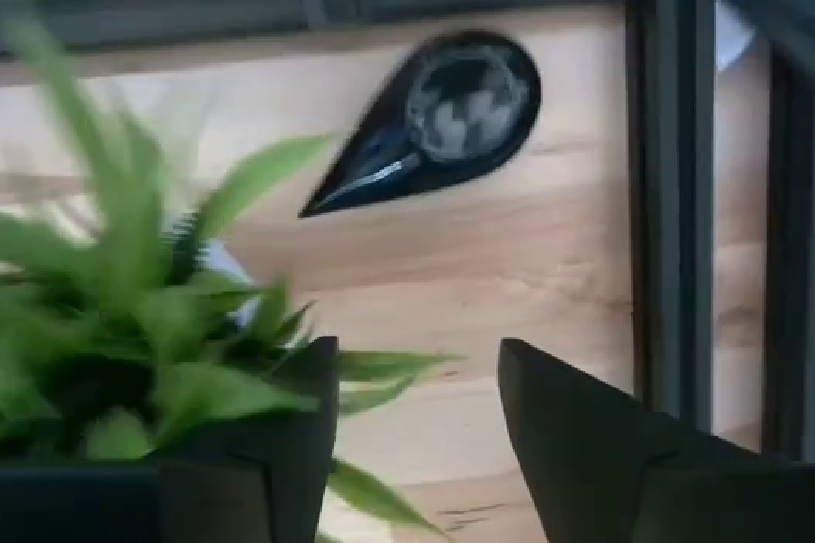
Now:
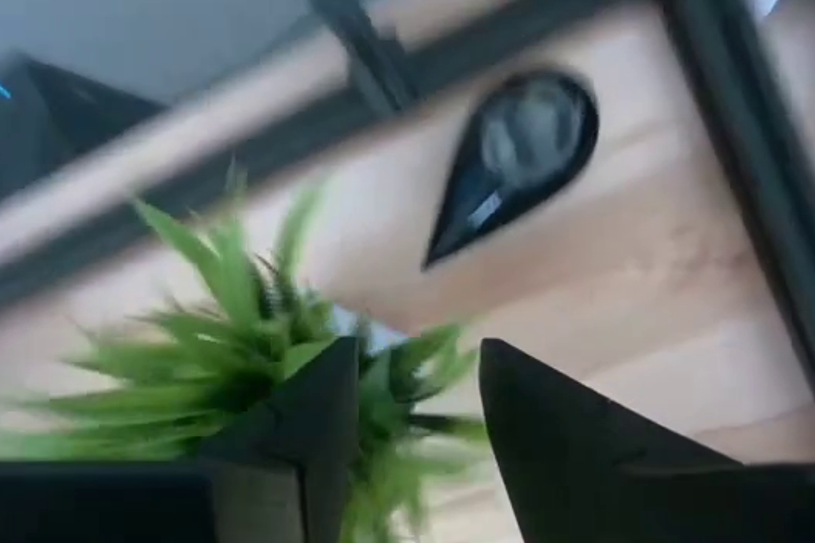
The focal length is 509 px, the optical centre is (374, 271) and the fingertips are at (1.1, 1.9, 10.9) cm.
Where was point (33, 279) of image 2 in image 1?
out of view
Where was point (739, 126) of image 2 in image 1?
[663, 168]
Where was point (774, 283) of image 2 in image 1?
[638, 338]
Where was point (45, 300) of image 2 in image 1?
out of view
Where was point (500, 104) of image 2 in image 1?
[443, 61]
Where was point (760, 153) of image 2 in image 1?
[672, 203]
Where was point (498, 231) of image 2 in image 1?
[396, 201]
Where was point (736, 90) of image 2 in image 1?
[672, 131]
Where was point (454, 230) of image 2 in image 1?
[348, 187]
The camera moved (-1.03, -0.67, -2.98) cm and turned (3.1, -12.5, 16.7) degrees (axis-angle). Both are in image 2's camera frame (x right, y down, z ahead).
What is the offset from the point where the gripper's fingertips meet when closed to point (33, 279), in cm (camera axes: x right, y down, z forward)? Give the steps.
In image 1: out of view, so can't triangulate
Estimated depth ~ 24.8 cm
Right of the camera ~ -16.8 cm
Down from the camera ~ 0.4 cm
Offset = (right, down, depth) - fingertips = (-16.8, 0.4, 24.8) - (1.1, 1.9, 10.9) = (-17.9, -1.5, 13.9) cm
Between the fingers? no
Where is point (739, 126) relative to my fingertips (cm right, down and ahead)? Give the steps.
In image 1: (663, 168)
Lens distortion: small
Without the rotation = (663, 168) rotated by (-3.1, 12.5, -16.7) degrees = (778, 75)
Disparity in y = 75 - 126 = -51 px
Pixels from centre = 75 - 271 = -196 px
Depth = (focal length * move down - pixels from centre * move ahead) / disparity = (509 * (-0.67) - (-196) * (-2.98)) / (-51) = (-341.03 - 584.08) / (-51) = -925.11 / (-51) = 18.1 cm
Right of the camera ~ 13.2 cm
Down from the camera ~ -5.2 cm
Offset = (right, down, depth) - fingertips = (13.2, -5.2, 18.1) - (1.1, 1.9, 10.9) = (12.1, -7.1, 7.2) cm
Between the fingers? no
